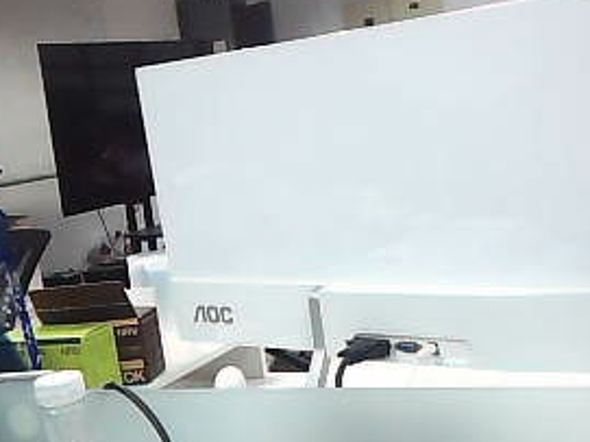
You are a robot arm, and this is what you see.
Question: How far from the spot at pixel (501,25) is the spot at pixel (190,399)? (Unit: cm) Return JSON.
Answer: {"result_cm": 41.3}

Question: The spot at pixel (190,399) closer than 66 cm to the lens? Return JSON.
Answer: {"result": false}

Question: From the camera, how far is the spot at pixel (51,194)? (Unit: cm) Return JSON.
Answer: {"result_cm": 560.0}

